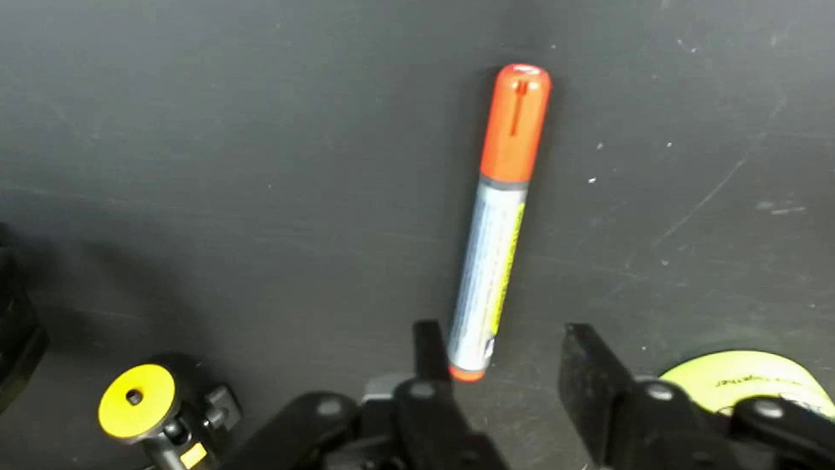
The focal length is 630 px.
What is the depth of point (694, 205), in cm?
23.7
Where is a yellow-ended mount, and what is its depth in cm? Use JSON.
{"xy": [139, 405], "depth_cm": 26.6}
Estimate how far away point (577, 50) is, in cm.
21.0
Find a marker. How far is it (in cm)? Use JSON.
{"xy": [521, 94], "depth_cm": 20.7}
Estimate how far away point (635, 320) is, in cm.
26.7
